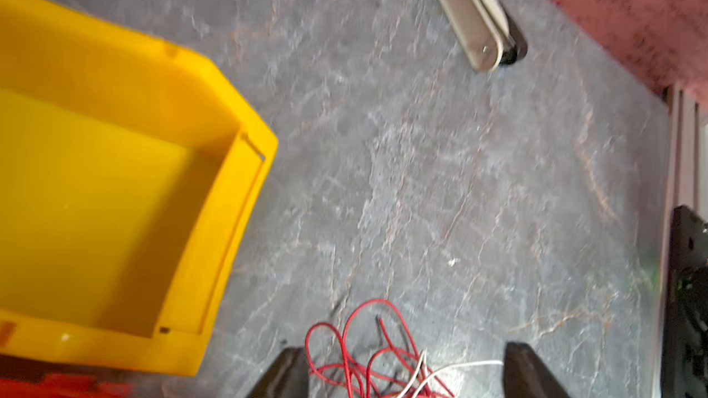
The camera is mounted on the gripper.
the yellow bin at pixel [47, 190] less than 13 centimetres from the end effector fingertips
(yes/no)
no

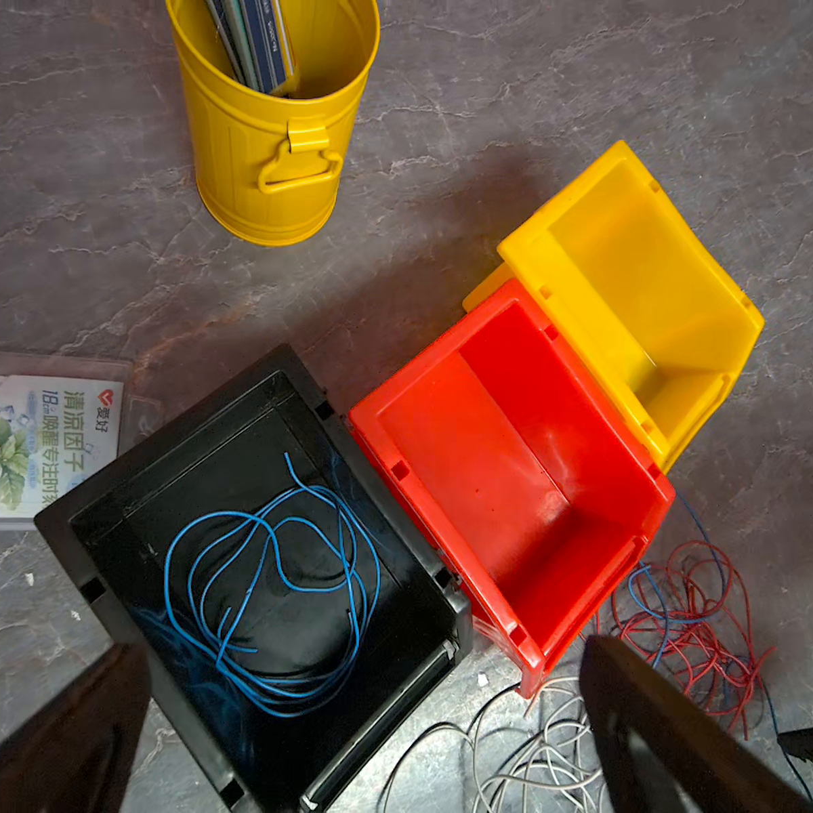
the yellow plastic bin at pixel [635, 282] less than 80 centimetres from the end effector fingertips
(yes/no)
yes

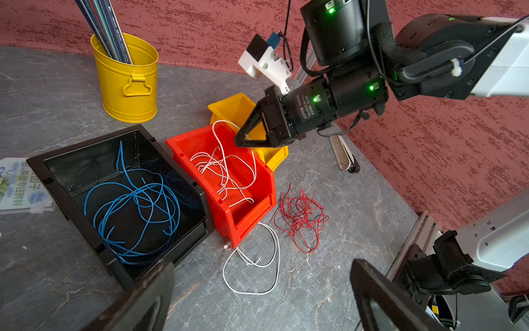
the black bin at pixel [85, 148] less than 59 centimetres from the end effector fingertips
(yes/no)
yes

